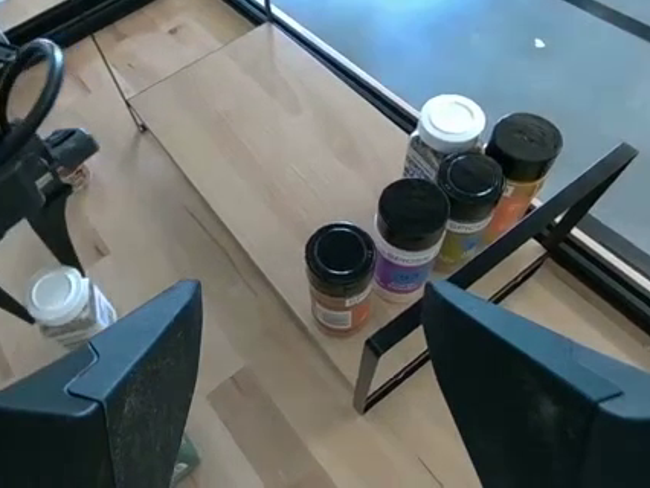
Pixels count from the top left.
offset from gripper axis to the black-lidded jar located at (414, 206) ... right by 8.1 cm; down by 4.9 cm
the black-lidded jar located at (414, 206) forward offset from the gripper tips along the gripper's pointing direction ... 20.1 cm
